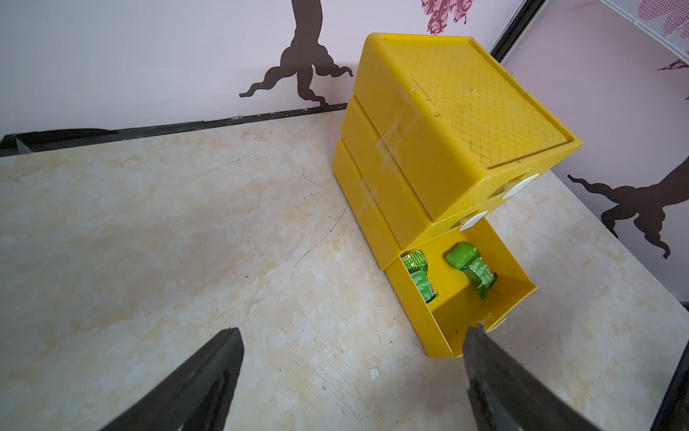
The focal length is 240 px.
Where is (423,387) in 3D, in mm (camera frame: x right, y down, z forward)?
(98, 218, 310)

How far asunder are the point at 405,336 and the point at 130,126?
1.769ft

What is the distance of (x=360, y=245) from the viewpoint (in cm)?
38.9

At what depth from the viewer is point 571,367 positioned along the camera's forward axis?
14.70 inches

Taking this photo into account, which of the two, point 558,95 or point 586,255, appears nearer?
point 586,255

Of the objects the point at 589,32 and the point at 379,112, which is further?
the point at 589,32

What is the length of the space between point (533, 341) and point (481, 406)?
409 mm

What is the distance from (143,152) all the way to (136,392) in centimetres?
30.3

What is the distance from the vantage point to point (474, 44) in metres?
0.333

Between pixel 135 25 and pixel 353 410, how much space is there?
1.772 feet

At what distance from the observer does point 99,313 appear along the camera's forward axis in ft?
0.869

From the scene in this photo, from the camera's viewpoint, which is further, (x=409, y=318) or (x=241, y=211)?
(x=241, y=211)

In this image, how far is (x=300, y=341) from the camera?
0.301 meters

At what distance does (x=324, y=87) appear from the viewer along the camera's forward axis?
542mm

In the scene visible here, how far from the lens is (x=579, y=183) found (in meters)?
0.673

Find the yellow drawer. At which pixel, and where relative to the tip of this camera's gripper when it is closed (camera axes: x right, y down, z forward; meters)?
(447, 130), offset (0.088, -0.113, 0.118)

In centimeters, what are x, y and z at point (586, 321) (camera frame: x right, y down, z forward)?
(42.4, 19.2, 42.6)

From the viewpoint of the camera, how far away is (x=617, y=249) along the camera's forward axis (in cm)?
55.3
